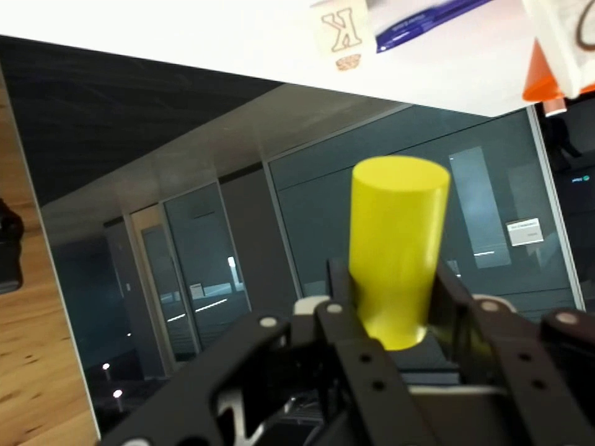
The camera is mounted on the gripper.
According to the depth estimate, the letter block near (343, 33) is 24 centimetres from the camera.
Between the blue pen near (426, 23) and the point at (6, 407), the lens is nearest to the blue pen near (426, 23).
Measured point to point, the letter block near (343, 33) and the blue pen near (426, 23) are 7 centimetres apart.
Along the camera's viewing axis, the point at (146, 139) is 289 centimetres out.
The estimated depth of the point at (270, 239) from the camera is 417 centimetres.
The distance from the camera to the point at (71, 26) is 21 centimetres.
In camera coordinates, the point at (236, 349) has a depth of 11 centimetres.
